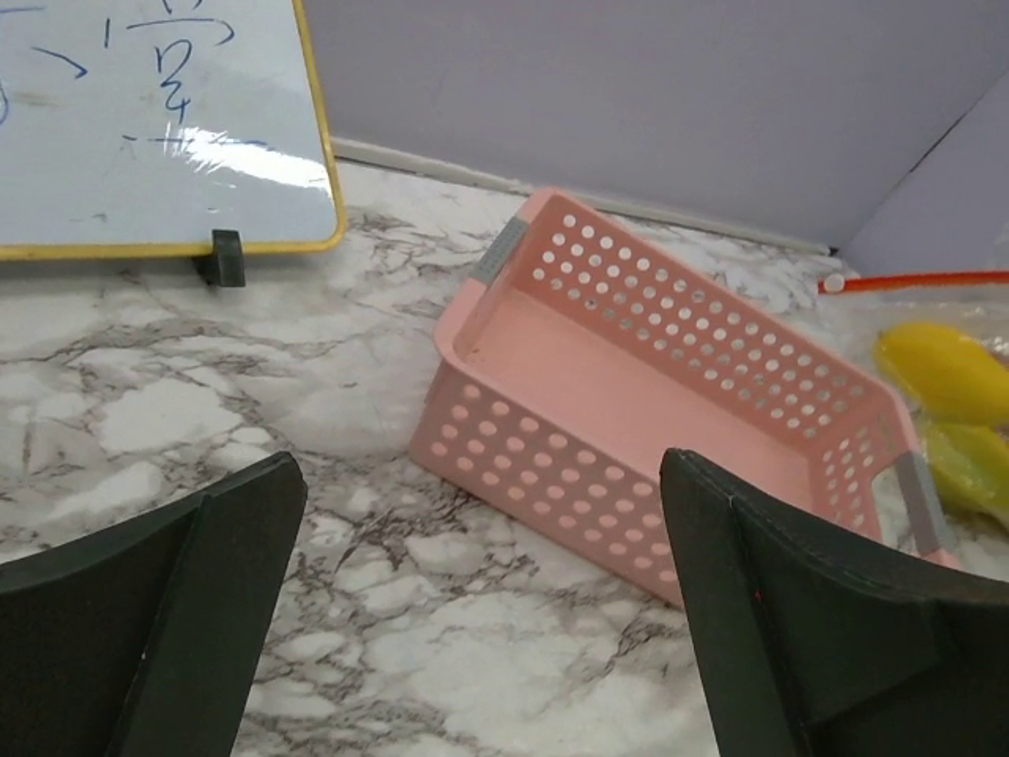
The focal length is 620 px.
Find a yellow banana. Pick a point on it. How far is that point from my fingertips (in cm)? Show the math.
Where the fingertips would meet: pixel (480, 463), depth: about 14.9 cm
Yellow banana: pixel (943, 369), depth: about 50.9 cm
Ahead = object depth - fingertip depth = 50.9 - 14.9 = 36.0 cm
Right of the fingertips: about 36.8 cm
Down from the fingertips: about -3.3 cm
Total distance = sqrt(ahead^2 + right^2 + down^2) = sqrt(36.0^2 + 36.8^2 + (-3.3)^2) = 51.6 cm
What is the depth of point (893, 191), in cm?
84.6
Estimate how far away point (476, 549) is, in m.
0.31
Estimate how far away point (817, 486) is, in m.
0.45
